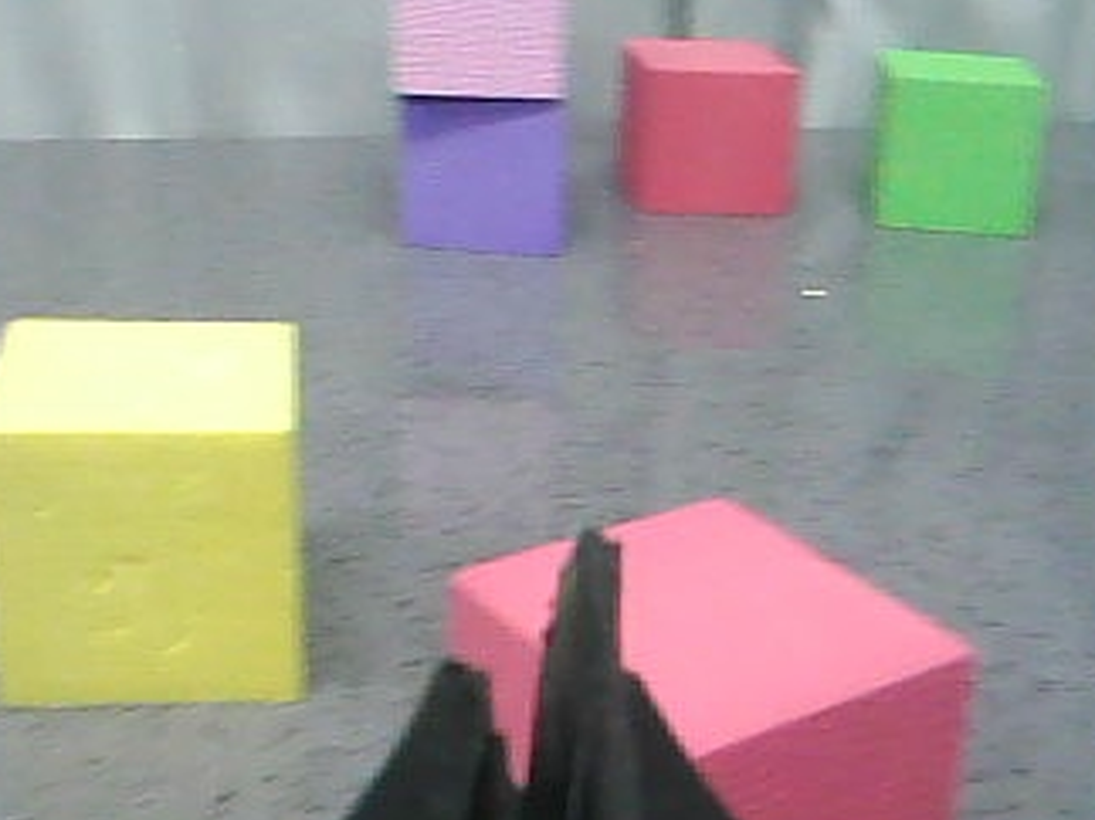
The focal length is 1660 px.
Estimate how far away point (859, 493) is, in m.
0.449
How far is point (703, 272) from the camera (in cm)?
61.5
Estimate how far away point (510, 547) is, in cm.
41.0
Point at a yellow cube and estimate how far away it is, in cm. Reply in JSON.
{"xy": [130, 442], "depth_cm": 31.4}
